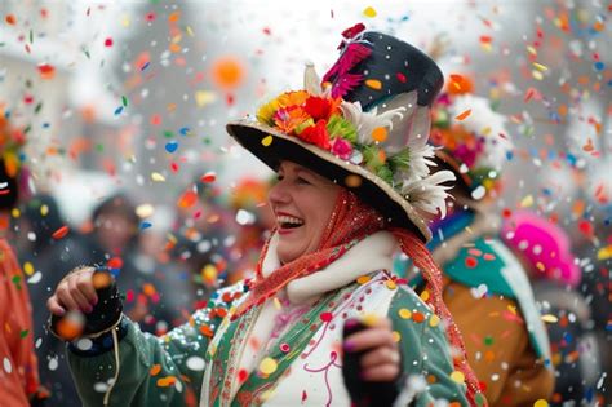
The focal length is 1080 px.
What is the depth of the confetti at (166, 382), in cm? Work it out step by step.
Opposite edges: (156, 383), (176, 379)
Actual size ≈ 6.6 cm
Apparent size = √((176 − 156)² + (383 − 379)²) = 20 px
Depth = focal length × actual size / apparent size = 1080 × 6.6 / 20 = 356.4 cm
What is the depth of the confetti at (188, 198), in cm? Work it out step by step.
Opposite edges: (178, 199), (197, 199)
Actual size ≈ 9.3 cm
Apparent size = 197 − 178 = 19 px
Depth = focal length × actual size / apparent size = 1080 × 9.3 / 19 = 528.6 cm
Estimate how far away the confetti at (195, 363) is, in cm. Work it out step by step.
Opposite edges: (185, 363), (205, 363)
Actual size ≈ 6.7 cm
Apparent size = 205 − 185 = 20 px
Depth = focal length × actual size / apparent size = 1080 × 6.7 / 20 = 361.8 cm
